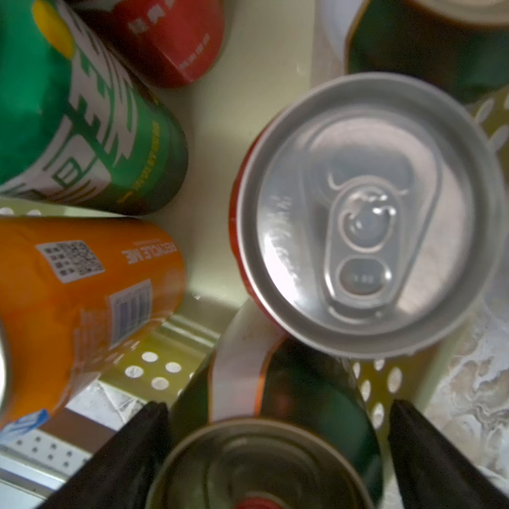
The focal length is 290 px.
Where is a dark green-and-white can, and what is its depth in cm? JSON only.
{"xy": [275, 442], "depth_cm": 6.6}
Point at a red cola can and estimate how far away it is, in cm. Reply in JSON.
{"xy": [165, 34], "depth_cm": 12.5}
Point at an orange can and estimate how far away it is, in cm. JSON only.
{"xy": [27, 299], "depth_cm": 7.4}
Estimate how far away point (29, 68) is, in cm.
7.1
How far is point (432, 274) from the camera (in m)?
0.06
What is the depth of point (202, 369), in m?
0.09
